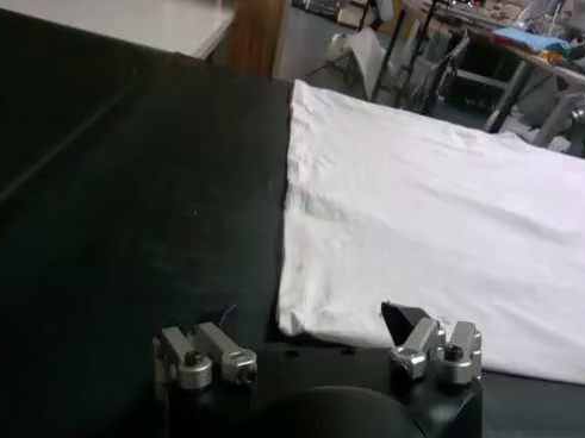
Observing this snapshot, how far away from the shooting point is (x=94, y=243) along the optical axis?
10.56 inches

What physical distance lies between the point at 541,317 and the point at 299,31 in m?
4.911

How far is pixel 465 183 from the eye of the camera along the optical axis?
47.3cm

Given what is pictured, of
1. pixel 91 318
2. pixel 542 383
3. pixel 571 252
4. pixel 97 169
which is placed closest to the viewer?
pixel 91 318

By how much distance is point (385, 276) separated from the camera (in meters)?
0.310

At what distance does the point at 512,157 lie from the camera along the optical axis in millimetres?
570

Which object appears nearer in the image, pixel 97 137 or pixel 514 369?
pixel 514 369

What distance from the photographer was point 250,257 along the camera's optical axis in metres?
0.293

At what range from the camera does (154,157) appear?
0.366 meters

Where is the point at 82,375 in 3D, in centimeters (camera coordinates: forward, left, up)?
(19.8, 10.7, -8.0)

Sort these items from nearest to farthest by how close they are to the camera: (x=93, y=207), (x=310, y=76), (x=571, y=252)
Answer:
1. (x=93, y=207)
2. (x=571, y=252)
3. (x=310, y=76)

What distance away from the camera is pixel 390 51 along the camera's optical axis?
3.087m

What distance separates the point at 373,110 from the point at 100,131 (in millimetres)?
388

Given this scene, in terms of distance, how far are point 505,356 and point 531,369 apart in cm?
1.8

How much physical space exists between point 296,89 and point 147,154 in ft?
0.954

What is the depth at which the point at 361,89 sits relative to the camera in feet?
11.000

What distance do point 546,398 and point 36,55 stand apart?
0.624m

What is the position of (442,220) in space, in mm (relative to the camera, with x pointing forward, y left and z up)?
(397, -153, -2)

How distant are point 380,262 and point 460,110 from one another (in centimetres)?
371.7

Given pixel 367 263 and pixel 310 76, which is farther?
pixel 310 76

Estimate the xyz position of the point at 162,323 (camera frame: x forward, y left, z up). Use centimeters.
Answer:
(23.2, 7.7, -6.2)

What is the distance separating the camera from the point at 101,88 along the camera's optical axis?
1.487ft

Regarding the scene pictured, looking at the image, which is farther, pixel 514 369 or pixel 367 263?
pixel 367 263
